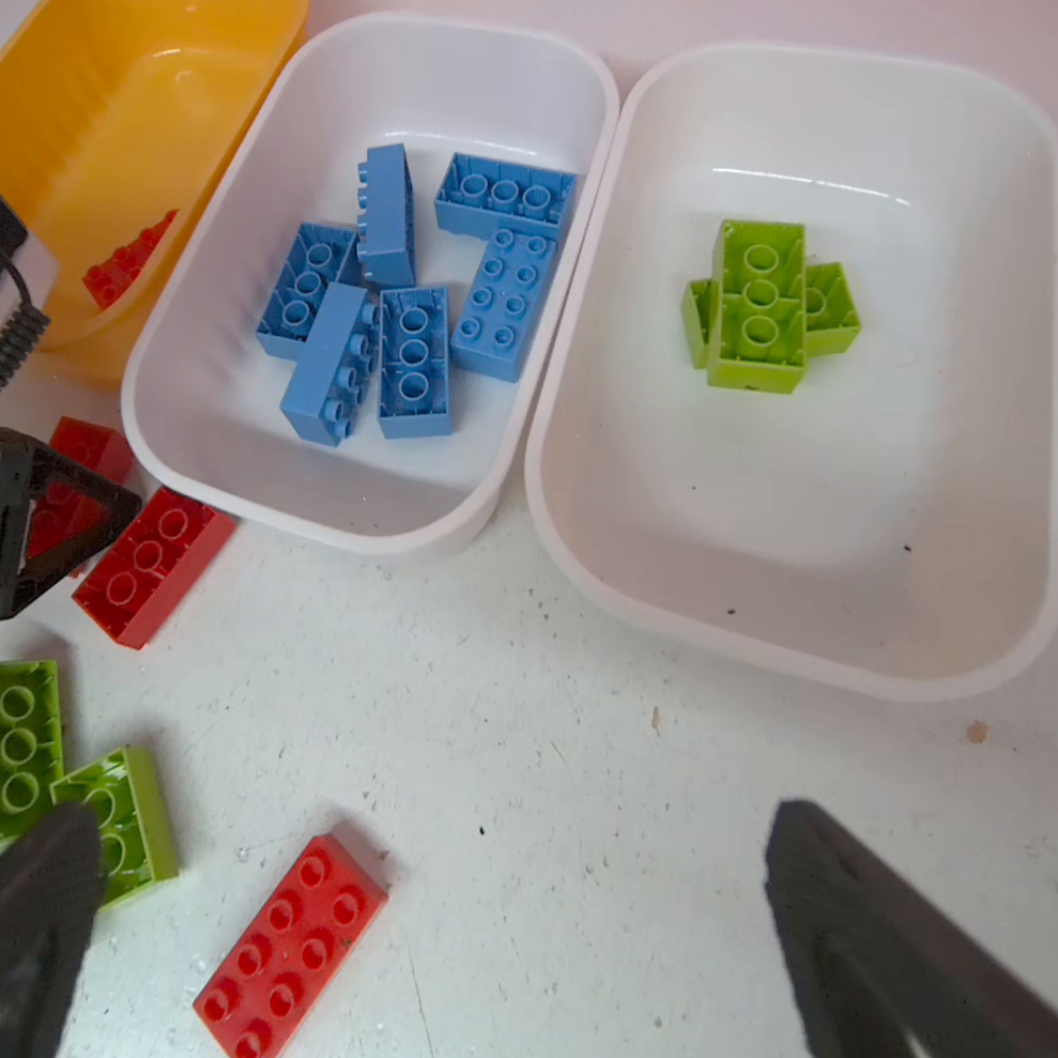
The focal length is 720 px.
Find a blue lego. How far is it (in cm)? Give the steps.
Location: (325, 392)
Endpoints: (307, 440), (364, 288)
Span in the image = √((364 - 307)² + (440 - 288)²) = 162 px
Actual span ≈ 6.9 cm
Depth = focal length × actual span / span in the image = 720 × 6.9 / 162 = 30.7 cm
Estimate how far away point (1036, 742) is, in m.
0.25
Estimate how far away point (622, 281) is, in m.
0.34
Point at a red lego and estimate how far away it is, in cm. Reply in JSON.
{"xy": [82, 511], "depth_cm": 31.3}
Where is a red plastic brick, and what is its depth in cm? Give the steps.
Location: (254, 1002)
Endpoints: (250, 927), (326, 982)
Span in the image = √((326 - 250)² + (982 - 927)²) = 94 px
Actual span ≈ 3.1 cm
Depth = focal length × actual span / span in the image = 720 × 3.1 / 94 = 23.7 cm
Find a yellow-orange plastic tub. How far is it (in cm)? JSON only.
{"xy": [133, 75], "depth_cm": 45.7}
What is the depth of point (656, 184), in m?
0.35
